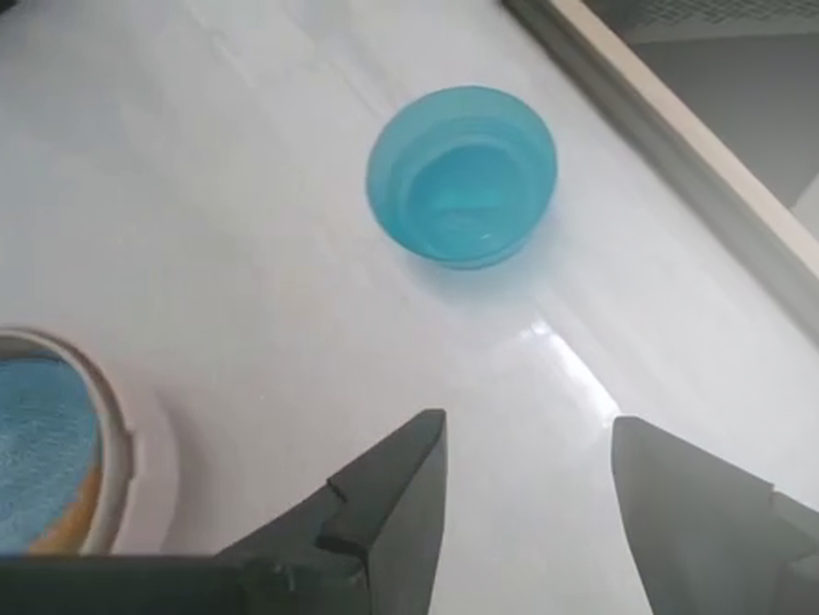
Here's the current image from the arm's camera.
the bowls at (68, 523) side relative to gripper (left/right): Left
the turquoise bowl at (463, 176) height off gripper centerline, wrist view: 1.3 centimetres up
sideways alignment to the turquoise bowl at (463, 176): 1.8 centimetres left
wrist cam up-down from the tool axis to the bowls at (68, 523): 13.3 centimetres down
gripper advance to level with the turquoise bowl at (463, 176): 32.7 centimetres
